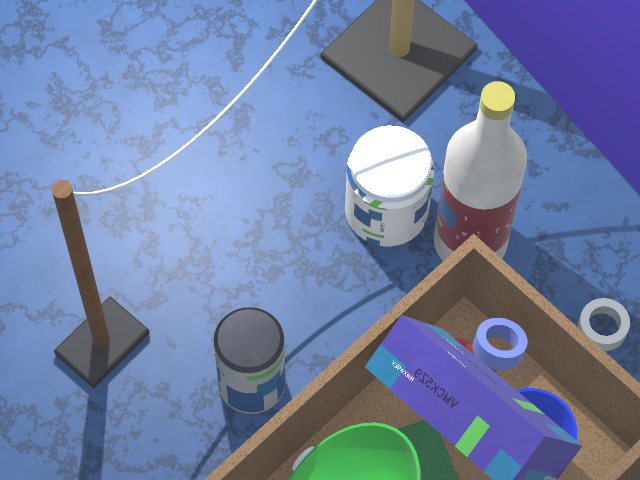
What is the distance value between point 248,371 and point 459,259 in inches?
9.03

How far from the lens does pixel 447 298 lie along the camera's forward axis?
6.083 ft

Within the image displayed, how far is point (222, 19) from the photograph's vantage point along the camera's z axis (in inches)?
80.23

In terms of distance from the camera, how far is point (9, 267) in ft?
6.274

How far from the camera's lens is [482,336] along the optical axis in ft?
5.882

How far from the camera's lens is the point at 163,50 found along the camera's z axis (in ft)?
6.631

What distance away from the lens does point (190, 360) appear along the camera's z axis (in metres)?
1.871

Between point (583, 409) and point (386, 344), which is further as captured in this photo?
point (583, 409)

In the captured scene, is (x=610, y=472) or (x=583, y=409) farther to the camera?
(x=583, y=409)

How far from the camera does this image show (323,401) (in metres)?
1.773

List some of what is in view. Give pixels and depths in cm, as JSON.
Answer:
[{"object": "box", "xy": [471, 404], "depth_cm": 167.2}]

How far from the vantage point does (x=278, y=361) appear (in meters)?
1.756

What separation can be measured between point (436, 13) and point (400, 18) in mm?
105

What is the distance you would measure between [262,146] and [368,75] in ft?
0.449

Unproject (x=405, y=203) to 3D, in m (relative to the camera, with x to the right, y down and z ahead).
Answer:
(0.084, -0.036, 1.839)

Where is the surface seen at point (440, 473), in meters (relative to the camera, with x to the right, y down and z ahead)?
(0.114, 0.222, 1.784)

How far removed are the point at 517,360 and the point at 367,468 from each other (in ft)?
0.598

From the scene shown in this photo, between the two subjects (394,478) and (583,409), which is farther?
(583,409)
